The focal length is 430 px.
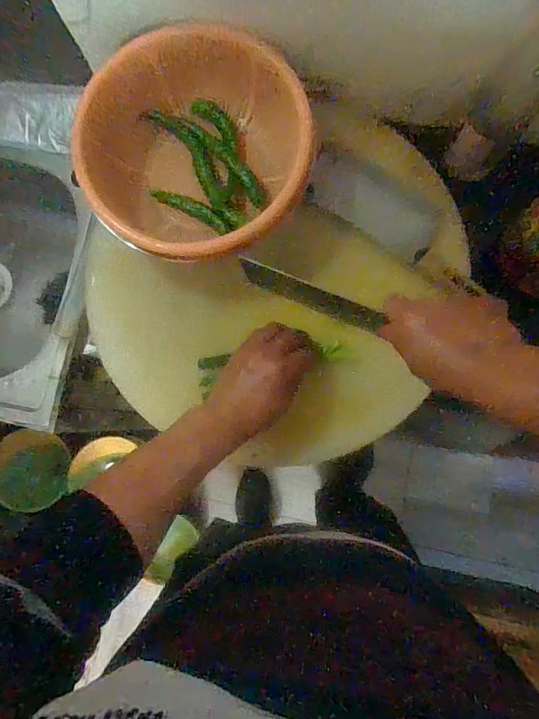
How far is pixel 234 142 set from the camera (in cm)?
54.7

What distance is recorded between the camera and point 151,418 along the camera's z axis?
539mm

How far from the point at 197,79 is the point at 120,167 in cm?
14.3

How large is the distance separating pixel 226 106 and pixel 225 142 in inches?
1.65

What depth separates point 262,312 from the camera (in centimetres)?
54.7

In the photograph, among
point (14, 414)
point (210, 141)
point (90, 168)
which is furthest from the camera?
point (14, 414)

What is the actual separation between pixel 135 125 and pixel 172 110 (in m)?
0.049

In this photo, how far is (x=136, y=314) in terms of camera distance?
0.554 meters

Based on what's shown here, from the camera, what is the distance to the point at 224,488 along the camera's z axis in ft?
1.358

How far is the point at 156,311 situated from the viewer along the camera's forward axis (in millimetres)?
560

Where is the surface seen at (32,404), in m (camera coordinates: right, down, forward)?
(-0.366, 0.070, 0.668)

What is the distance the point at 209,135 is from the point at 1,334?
0.749 meters

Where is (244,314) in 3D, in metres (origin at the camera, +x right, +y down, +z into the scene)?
(-0.033, -0.058, 0.555)

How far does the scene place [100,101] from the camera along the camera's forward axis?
486 mm

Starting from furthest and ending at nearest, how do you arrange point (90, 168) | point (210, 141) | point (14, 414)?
point (14, 414) > point (210, 141) > point (90, 168)

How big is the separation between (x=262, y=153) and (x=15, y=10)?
1.608 feet

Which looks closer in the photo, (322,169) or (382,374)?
(382,374)

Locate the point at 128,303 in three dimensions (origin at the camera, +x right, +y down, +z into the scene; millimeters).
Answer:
(-179, -71, 548)

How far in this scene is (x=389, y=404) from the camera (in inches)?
19.53

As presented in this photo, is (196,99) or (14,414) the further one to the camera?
(14,414)

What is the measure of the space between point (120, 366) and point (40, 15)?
600mm

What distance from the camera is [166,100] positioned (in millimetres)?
519

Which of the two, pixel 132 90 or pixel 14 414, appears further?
pixel 14 414
